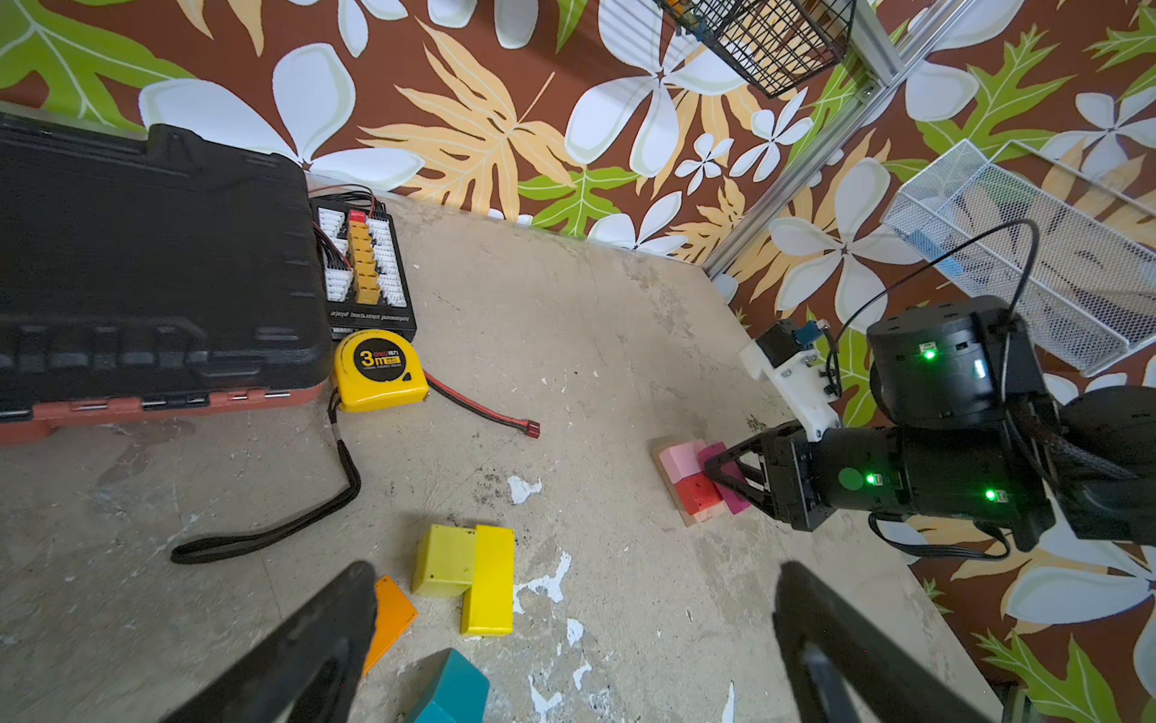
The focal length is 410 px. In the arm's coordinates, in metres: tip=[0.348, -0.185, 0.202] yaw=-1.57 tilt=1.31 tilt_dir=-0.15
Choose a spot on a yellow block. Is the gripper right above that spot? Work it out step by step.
Yellow block: pixel (487, 606)
Spot straight below the gripper: (385, 714)
Error right in the image ≈ 0.042 m
Error up in the image ≈ 0.048 m
Image right, in the arm's axes = (cos(yaw), sin(yaw)) = (cos(-1.57), sin(-1.57)) = (0.001, -1.000)
Image up, in the arm's axes = (-sin(yaw), cos(yaw)) = (1.000, 0.001)
Move = error right × image right + error up × image up = 0.042 × (0.001, -1.000) + 0.048 × (1.000, 0.001) = (0.048, -0.042) m
New position = tip + move = (0.348, -0.185) + (0.048, -0.042) = (0.396, -0.227) m
Length of the move = √(0.048² + (-0.042)²) = 0.064 m
Lined up (within 0.02 m)? 0.064 ≥ 0.02, so no
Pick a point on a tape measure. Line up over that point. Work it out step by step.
Tape measure: pixel (379, 375)
Spot straight below the gripper: (385, 714)
Error right in the image ≈ -0.063 m
Error up in the image ≈ 0.167 m
Image right, in the arm's axes = (cos(yaw), sin(yaw)) = (cos(-1.57), sin(-1.57)) = (0.001, -1.000)
Image up, in the arm's axes = (-sin(yaw), cos(yaw)) = (1.000, 0.001)
Move = error right × image right + error up × image up = -0.063 × (0.001, -1.000) + 0.167 × (1.000, 0.001) = (0.167, 0.063) m
New position = tip + move = (0.348, -0.185) + (0.167, 0.063) = (0.515, -0.122) m
Length of the move = √(0.167² + 0.063²) = 0.178 m
Already lined up (within 0.02 m)? 0.178 ≥ 0.02, so no
